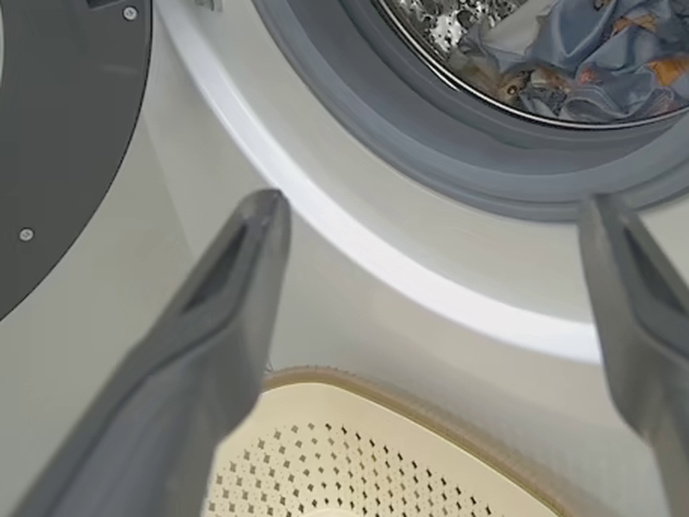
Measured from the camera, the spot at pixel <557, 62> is 44.6 centimetres away.
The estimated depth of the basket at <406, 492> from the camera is 53.6 centimetres.
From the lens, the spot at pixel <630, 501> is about 43.3 centimetres away.
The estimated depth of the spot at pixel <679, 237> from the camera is 32.6 centimetres.
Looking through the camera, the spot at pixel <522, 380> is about 43.0 centimetres away.
